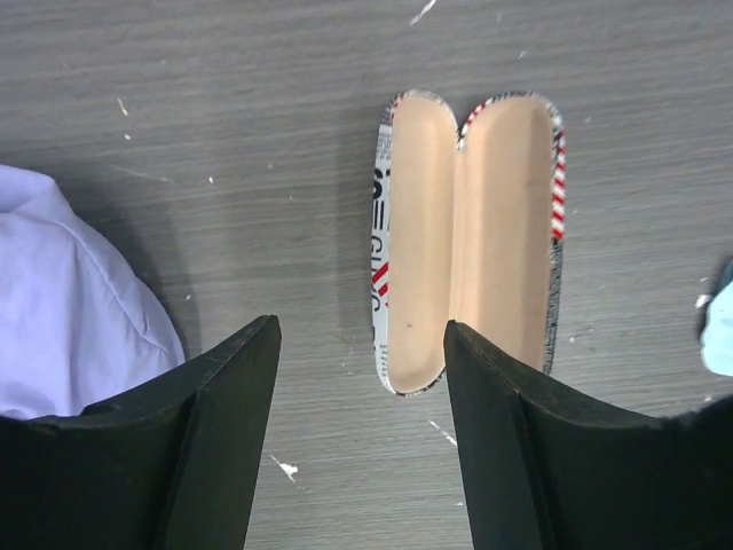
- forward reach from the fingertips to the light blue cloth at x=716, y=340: 0.062 m
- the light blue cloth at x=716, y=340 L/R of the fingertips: right
